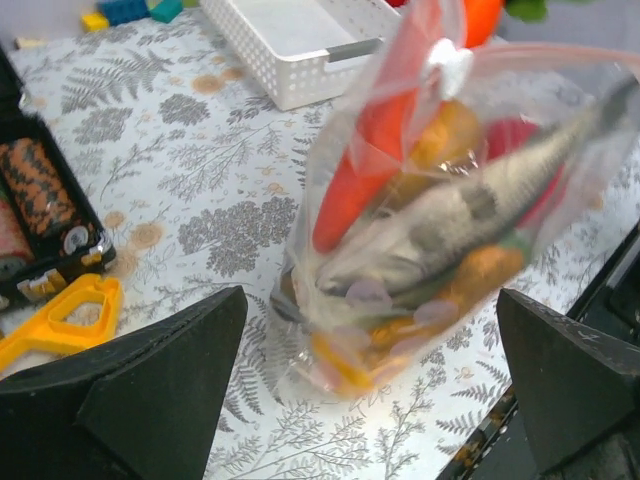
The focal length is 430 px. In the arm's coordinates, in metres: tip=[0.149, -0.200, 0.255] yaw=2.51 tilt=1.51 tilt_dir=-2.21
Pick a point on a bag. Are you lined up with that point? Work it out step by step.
Bag: pixel (469, 150)
Where the gripper would land if lowered straight down: (318, 447)
Offset right in the image ≈ 0.046 m
Offset up in the image ≈ 0.082 m
Image right, in the arm's axes = (cos(yaw), sin(yaw)) = (cos(2.51), sin(2.51)) = (-0.807, 0.590)
Image up, in the arm's axes = (-sin(yaw), cos(yaw)) = (-0.590, -0.807)
Move = offset right × image right + offset up × image up = 0.046 × (-0.807, 0.590) + 0.082 × (-0.590, -0.807) = (-0.086, -0.039) m
New position = tip + move = (0.149, -0.200) + (-0.086, -0.039) = (0.063, -0.239) m
Distance to move = √((-0.086)² + (-0.039)²) = 0.094 m
Lined up (within 0.02 m)? 0.094 ≥ 0.02, so no
